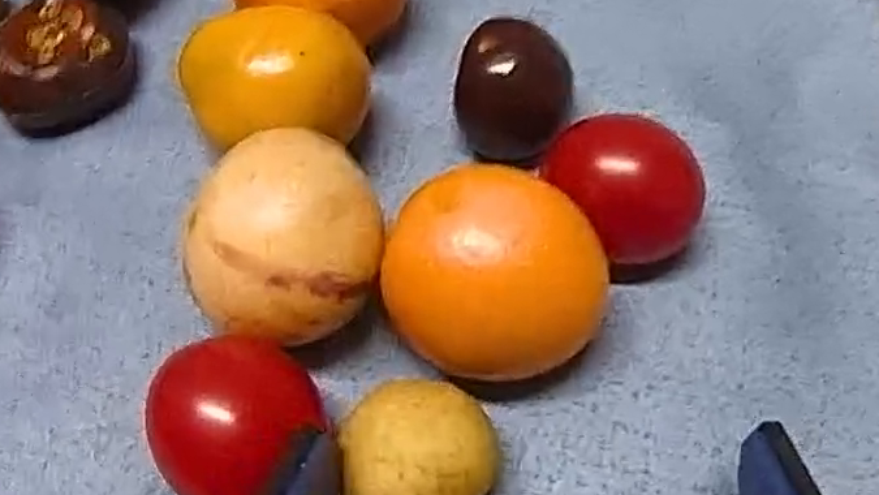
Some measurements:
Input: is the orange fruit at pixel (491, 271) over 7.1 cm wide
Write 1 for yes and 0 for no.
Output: 0
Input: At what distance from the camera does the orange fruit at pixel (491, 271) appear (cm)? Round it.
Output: 13 cm, roughly.
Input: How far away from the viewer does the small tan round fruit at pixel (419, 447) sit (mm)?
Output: Estimated at 119 mm.
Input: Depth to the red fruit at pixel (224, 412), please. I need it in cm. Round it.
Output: Its depth is about 11 cm.
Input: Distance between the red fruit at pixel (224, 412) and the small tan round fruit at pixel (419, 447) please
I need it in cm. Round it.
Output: Straight line: 3 cm.
